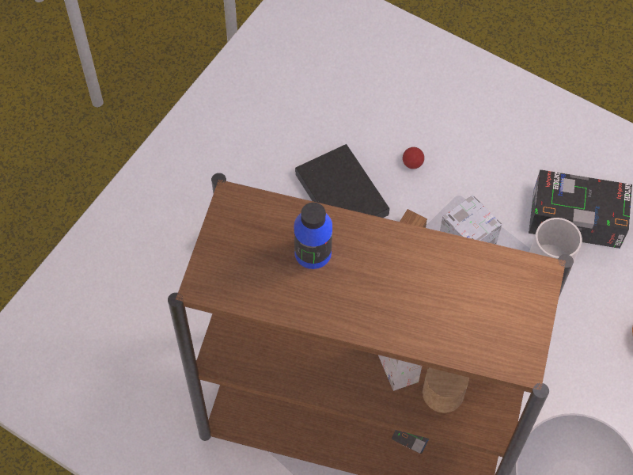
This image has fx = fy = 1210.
1. Can you tell how far the bottle at (312, 237) is from the camera?
(A) 4.8 feet
(B) 7.2 feet
(A)
2. Estimate how far from the lens the surface at (501, 190) is.
(A) 7.1 feet
(B) 15.2 feet
(A)
3. Is the cylinder at (444, 390) nearer the camera than the box at (583, 206) is?
(A) Yes
(B) No
(A)
4. Pick the farther one: the ball at (413, 157) or the surface at (333, 284).
(A) the ball at (413, 157)
(B) the surface at (333, 284)
(A)
5. which is nearer, the surface at (252, 384) or the surface at (482, 176)
(A) the surface at (482, 176)
(B) the surface at (252, 384)
(B)
6. what is distance of the surface at (464, 93) to the camera
(A) 11.4 feet
(B) 17.3 feet
(C) 7.5 feet
(C)
7. Say whether the surface at (360, 340) is located less than 7.8 feet from the camera that shot this.
(A) Yes
(B) No
(A)
